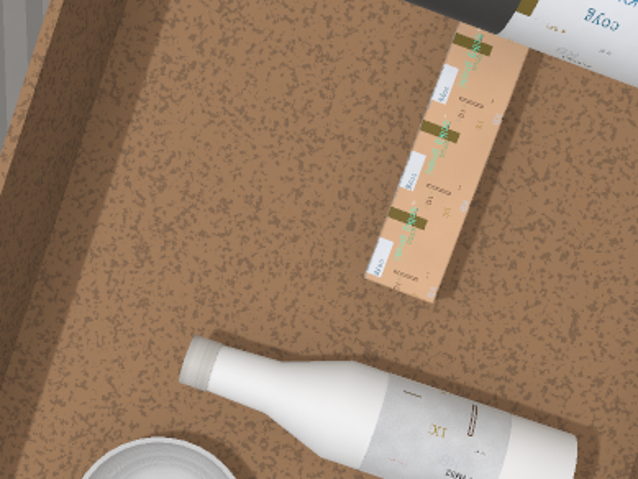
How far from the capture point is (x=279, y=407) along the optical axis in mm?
619

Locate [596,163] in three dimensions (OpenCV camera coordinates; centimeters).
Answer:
(17.0, -4.7, 66.3)

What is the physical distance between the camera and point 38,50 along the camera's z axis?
0.554 m

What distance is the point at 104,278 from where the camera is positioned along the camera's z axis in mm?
669

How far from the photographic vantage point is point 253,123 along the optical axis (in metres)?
0.668

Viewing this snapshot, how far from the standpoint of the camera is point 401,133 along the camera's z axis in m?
0.666

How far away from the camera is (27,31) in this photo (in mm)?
676

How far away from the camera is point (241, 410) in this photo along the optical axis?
66.6 centimetres

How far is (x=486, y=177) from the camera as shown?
66.4 centimetres

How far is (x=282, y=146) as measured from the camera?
0.668 meters
